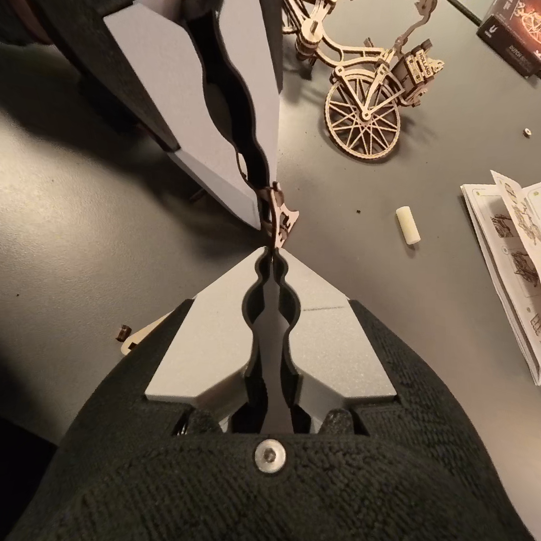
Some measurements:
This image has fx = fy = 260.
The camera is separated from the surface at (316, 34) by 0.191 m.
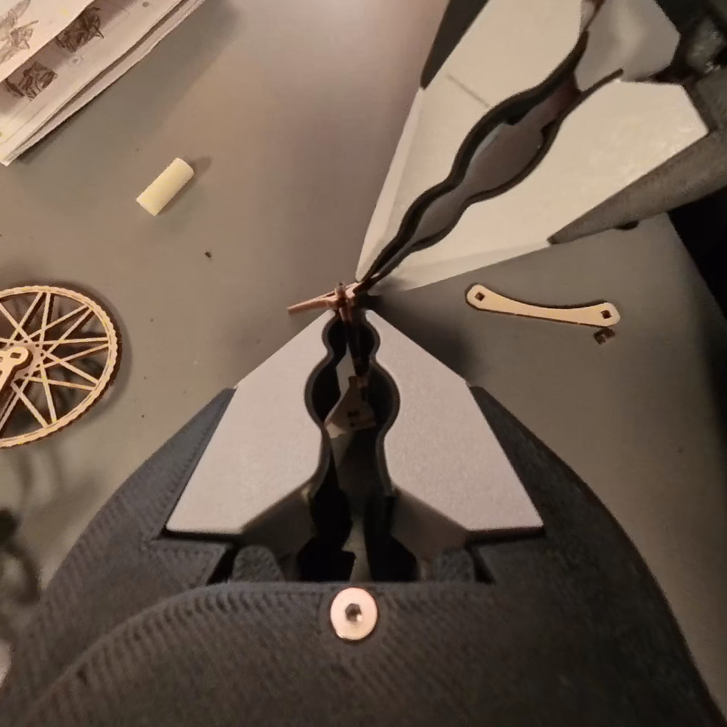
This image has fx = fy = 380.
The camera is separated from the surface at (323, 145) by 0.177 m.
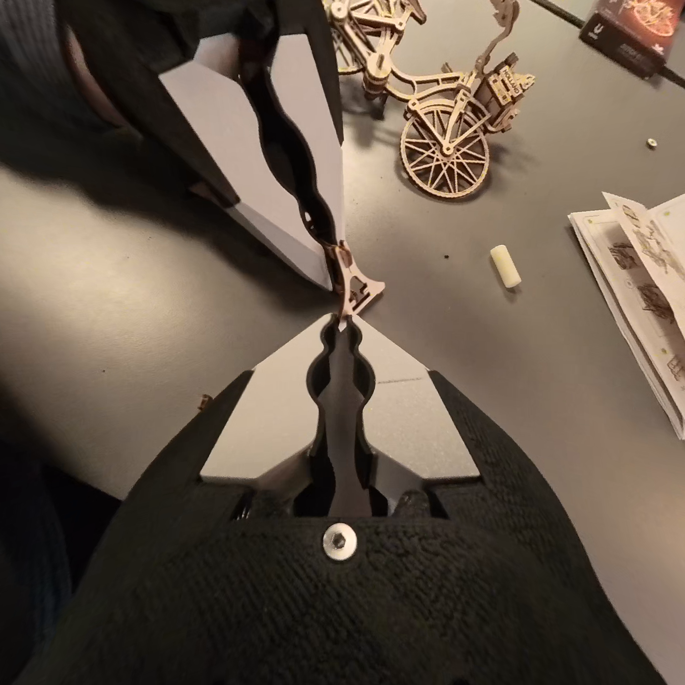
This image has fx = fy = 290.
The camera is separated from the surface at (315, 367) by 0.099 m.
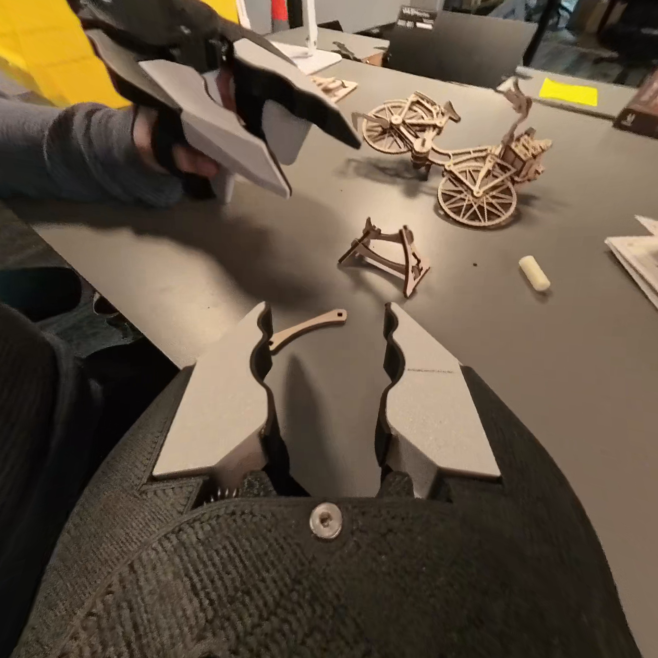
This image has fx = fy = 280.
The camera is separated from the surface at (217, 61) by 0.178 m.
